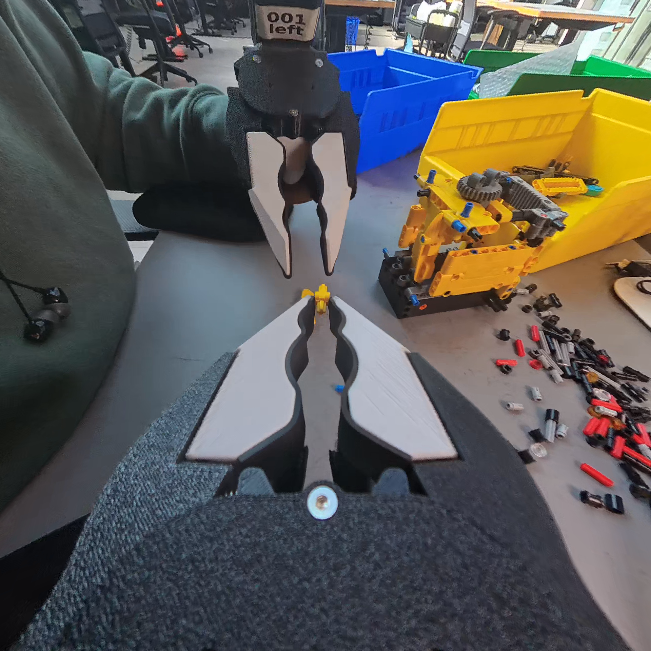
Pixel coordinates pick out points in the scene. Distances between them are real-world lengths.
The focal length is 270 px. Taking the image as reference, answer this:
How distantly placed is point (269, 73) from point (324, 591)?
0.868 feet

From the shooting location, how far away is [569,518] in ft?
0.523

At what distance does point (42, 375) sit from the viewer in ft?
0.529

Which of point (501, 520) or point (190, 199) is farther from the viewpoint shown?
point (190, 199)

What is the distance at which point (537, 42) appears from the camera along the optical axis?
367.1cm

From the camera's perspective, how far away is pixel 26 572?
0.122 m

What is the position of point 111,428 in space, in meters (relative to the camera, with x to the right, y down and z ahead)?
(-0.141, 0.068, 0.180)

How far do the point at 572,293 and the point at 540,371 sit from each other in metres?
0.120

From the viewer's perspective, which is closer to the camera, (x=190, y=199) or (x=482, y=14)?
(x=190, y=199)

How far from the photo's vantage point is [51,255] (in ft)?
0.589

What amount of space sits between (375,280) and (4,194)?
0.873 feet

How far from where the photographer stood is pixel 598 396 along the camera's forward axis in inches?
7.99

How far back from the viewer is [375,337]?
103 millimetres

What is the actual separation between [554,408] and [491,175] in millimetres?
173

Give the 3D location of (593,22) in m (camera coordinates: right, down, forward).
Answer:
(2.039, -2.307, 2.078)

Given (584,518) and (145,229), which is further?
(145,229)

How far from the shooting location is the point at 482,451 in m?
0.064
